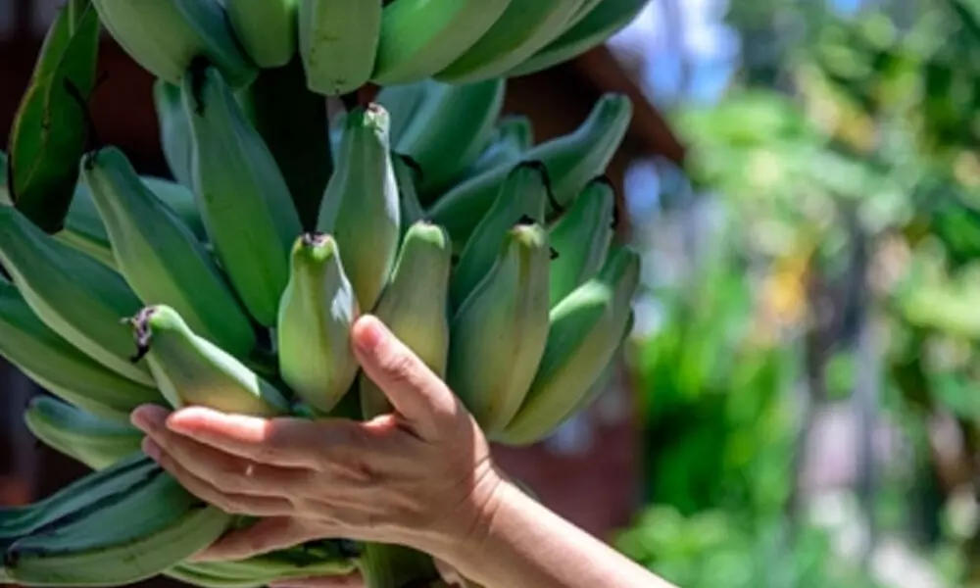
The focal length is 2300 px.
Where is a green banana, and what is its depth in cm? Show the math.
Location: (239, 195)
Opposite edges: (202, 66), (274, 322)
Apparent span = sqrt((274 - 202)^2 + (322 - 66)^2) = 266 px
True span: about 13.5 cm
Distance from the camera = focal length * true span / apparent span = 2300 * 13.5 / 266 = 116.7 cm
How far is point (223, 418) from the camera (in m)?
1.091
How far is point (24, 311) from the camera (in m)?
1.192
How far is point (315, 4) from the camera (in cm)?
114.9
